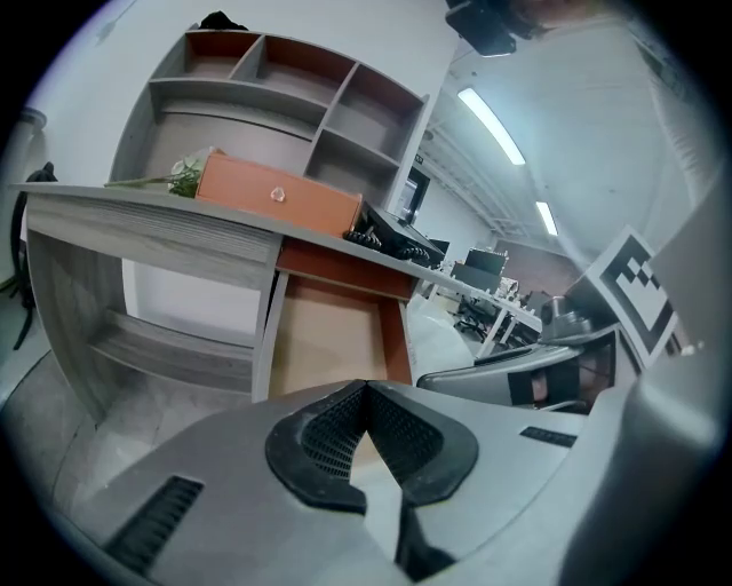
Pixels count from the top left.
Checking: how far is the surface at (479, 346) from my camera right now?
2.434m.
What's the depth to the surface at (391, 224)?
0.270m.
What's the camera depth reading for the surface at (424, 400)?
0.077m.
Which is the more distant of the surface at (231, 234) and the surface at (431, 380)?
The surface at (231, 234).
